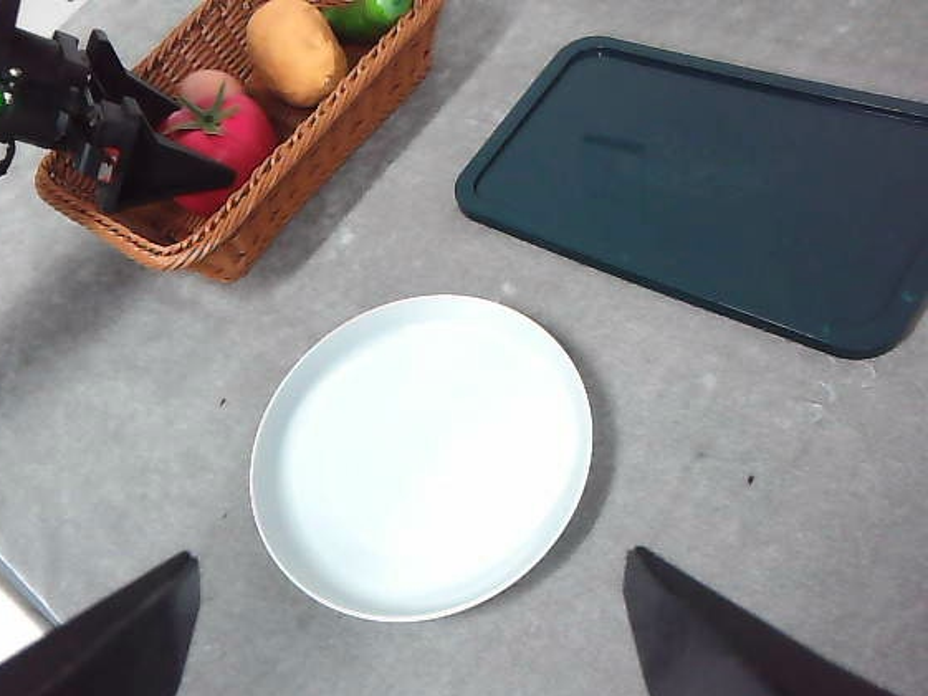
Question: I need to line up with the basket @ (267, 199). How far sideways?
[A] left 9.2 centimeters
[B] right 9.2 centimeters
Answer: [A] left 9.2 centimeters

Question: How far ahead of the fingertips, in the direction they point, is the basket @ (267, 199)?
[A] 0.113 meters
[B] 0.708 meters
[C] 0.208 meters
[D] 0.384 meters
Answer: [D] 0.384 meters

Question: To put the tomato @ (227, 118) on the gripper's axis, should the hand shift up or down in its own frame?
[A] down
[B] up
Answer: [B] up

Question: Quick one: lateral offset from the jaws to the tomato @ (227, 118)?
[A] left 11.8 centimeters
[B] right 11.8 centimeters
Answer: [A] left 11.8 centimeters

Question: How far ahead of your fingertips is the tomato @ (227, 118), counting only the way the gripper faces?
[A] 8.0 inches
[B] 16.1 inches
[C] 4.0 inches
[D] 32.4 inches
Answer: [B] 16.1 inches

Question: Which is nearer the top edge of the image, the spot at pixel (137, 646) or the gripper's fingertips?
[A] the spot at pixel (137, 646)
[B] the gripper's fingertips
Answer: [B] the gripper's fingertips

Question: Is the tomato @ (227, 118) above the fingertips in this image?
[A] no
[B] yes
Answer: [B] yes

